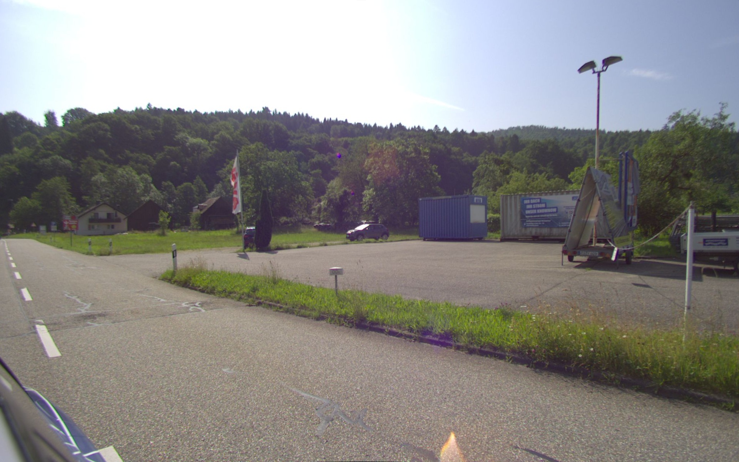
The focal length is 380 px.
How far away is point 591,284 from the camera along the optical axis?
8653mm

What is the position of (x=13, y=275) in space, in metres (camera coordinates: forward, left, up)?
(14.87, 13.58, -1.73)

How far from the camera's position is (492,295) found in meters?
8.02

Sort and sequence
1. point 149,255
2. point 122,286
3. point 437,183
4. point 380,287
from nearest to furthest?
point 380,287, point 122,286, point 149,255, point 437,183

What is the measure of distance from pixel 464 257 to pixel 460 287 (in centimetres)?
683

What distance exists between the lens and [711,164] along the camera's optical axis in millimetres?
31900

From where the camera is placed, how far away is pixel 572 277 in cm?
973

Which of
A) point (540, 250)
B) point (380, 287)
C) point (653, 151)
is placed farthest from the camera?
point (653, 151)

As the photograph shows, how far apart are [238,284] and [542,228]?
17.7 m

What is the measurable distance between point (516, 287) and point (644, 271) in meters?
4.42

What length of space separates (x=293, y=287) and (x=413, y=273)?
3.67 meters

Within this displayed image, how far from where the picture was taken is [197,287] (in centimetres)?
1119

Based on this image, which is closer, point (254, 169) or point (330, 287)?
point (330, 287)

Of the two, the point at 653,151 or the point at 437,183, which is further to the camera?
the point at 437,183

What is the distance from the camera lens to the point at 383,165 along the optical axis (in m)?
51.2

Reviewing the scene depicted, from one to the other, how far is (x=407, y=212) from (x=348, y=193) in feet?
35.4

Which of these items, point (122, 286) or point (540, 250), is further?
point (540, 250)

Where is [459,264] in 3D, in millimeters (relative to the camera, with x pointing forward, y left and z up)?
(13093, -3254, -1147)

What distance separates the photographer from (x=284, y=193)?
245 ft

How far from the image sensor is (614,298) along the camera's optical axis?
726 centimetres

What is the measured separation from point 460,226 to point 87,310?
20954 millimetres

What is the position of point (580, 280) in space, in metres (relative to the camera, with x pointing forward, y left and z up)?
(9.33, -5.26, -1.19)

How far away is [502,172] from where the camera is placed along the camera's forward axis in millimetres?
63102
